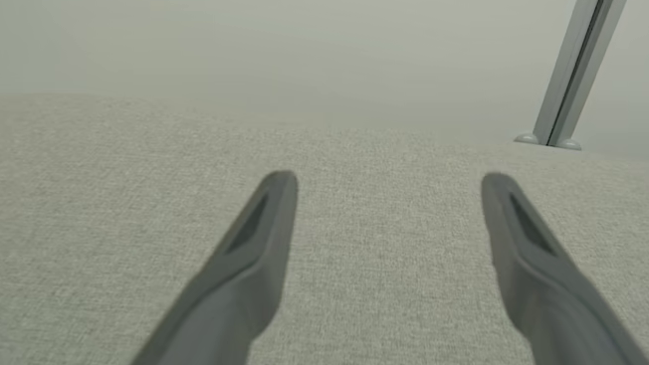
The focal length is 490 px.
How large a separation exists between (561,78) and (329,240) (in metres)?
0.540

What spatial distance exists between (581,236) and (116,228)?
11.20 inches

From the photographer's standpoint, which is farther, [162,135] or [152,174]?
[162,135]

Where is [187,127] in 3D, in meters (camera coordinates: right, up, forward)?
(-0.109, 0.045, 0.412)

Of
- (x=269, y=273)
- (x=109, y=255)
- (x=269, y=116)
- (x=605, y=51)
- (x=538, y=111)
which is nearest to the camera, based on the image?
(x=269, y=273)

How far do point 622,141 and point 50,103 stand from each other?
0.747 m

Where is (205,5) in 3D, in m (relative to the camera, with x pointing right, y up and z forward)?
(-0.162, 0.245, 0.688)

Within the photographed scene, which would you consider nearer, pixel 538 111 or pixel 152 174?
pixel 152 174

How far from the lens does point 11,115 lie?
424mm

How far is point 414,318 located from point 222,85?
58.5 cm

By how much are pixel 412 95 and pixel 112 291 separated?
1.785ft

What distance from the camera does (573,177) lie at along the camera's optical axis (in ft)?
1.228

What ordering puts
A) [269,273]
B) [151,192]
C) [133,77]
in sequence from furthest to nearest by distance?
[133,77]
[151,192]
[269,273]

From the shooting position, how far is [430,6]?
63.8 cm

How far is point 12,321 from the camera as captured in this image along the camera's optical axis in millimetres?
240

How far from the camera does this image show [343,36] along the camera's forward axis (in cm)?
68.0

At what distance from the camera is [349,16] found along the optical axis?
0.664 meters

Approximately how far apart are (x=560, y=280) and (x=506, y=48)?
65.3 centimetres

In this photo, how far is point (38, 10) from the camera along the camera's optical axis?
72.9 cm

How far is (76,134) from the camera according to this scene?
0.391m

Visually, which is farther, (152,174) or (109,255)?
(152,174)

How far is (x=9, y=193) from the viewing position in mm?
321

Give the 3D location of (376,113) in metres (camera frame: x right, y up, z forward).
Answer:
(0.080, 0.105, 0.734)
